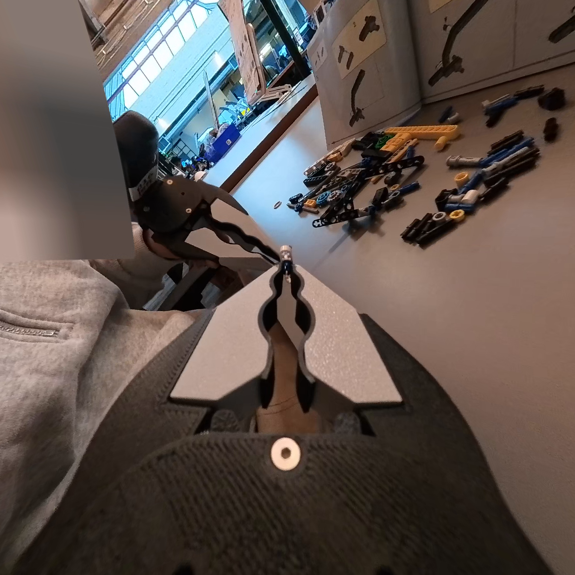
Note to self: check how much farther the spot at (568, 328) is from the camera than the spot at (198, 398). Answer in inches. The spot at (568, 328) is 1.1 inches farther back.
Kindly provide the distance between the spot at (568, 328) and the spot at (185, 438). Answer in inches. About 5.4 inches.
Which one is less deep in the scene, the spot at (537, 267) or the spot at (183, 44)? The spot at (537, 267) is nearer the lens.
